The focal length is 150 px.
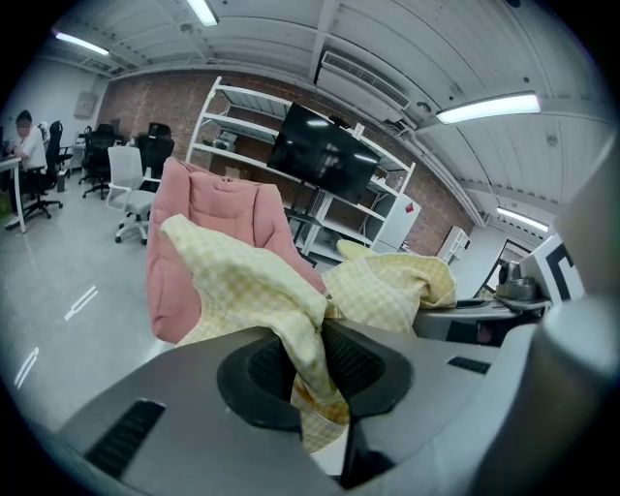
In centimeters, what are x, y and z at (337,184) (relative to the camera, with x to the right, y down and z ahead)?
(31.9, -75.3, 165.1)

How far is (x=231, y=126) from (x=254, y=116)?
497 mm

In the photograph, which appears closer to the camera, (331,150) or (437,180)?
(331,150)

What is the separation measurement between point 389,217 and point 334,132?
1.417 metres

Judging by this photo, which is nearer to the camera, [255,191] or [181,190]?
[181,190]

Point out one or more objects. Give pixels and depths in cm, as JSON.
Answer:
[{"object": "pink seat", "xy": [227, 205], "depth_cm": 66.5}]

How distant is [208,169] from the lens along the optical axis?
1.962m

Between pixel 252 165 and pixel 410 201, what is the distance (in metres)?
2.570

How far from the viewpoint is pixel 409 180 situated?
8.086 feet

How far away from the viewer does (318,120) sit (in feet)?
3.972

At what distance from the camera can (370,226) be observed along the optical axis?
245.8cm

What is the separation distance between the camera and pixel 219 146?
4.995ft

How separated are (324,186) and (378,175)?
1.374 m

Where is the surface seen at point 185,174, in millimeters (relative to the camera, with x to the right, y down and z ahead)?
(-556, -323, 492)

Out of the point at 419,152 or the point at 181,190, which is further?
the point at 419,152

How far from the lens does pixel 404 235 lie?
2251 millimetres

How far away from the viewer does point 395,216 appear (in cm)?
208.6

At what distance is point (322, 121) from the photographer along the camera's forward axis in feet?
4.022
